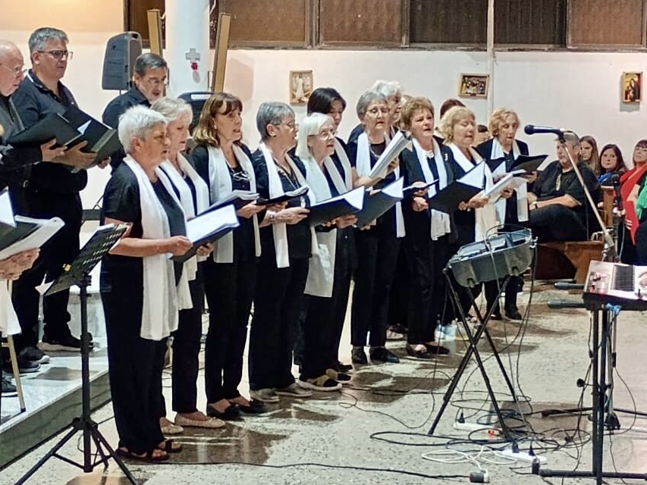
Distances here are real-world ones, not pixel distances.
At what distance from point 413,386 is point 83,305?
7.68 ft

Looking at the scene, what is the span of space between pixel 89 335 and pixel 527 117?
732 cm

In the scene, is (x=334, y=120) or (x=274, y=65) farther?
(x=274, y=65)

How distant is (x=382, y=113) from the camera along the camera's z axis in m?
6.14

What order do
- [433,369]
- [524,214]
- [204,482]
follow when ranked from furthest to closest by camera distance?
[524,214], [433,369], [204,482]

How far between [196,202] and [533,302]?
467 centimetres

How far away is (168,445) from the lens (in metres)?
4.47

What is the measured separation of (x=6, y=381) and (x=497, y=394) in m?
2.49

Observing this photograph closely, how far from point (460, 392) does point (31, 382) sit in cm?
221

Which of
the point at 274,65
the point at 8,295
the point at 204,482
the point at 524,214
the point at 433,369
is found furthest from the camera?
the point at 274,65

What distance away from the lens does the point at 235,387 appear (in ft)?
17.0

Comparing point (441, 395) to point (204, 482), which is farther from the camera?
point (441, 395)

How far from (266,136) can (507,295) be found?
10.1ft

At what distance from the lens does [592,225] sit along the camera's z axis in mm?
9699

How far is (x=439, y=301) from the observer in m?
6.84

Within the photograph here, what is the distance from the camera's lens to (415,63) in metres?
10.6

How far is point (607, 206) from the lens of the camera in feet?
31.5

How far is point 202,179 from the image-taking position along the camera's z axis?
467 cm

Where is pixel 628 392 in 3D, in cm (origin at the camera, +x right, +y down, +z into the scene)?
(161, 79, 569)

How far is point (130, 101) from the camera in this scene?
18.7 ft

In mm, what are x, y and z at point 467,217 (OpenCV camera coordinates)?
(921, -158, 6869)

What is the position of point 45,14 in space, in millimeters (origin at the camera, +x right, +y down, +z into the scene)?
(-2523, -2073, 9627)

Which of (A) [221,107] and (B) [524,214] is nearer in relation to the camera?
(A) [221,107]
